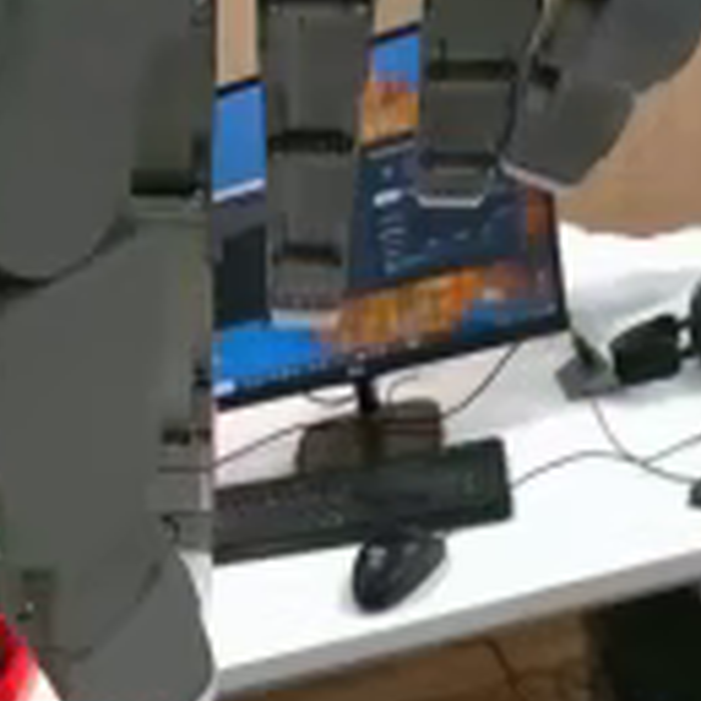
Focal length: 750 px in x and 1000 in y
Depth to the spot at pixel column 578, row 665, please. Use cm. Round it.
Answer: 187cm.
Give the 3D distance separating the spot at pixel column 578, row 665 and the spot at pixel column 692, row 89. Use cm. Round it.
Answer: 148cm.
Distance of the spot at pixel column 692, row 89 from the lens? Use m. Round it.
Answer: 2.54m.
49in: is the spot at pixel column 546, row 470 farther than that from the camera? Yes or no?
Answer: No.
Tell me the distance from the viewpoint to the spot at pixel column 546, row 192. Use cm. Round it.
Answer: 98cm.
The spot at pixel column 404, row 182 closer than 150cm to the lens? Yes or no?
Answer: Yes.
